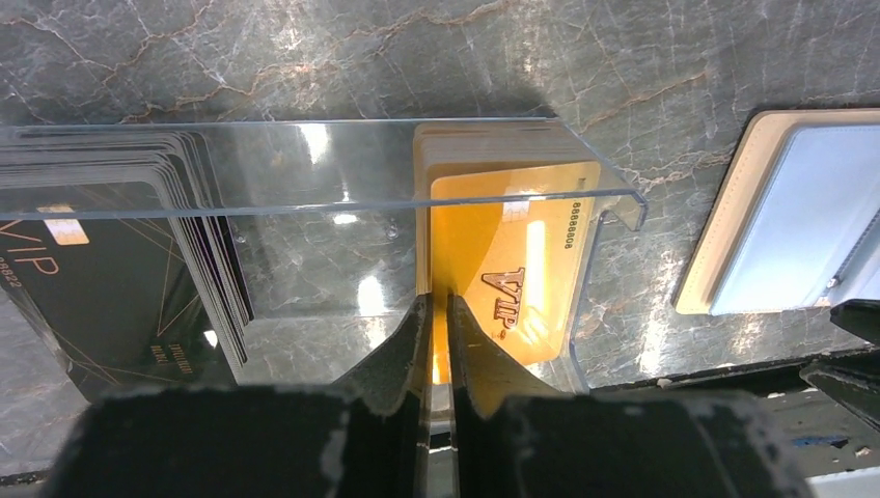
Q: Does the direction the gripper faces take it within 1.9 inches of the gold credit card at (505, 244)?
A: Yes
